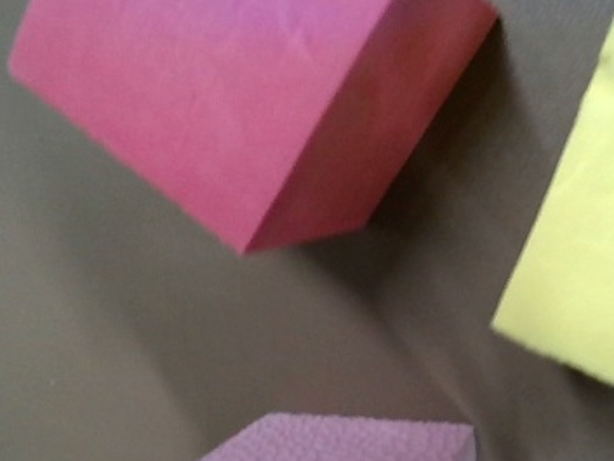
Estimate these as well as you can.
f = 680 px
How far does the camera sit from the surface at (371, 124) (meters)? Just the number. 0.127
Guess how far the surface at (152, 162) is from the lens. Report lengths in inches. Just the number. 4.8
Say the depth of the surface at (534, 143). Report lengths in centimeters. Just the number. 15.1
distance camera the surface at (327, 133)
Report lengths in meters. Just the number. 0.114
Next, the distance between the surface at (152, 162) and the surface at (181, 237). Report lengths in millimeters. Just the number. 74
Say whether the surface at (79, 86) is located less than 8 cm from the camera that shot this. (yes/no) No
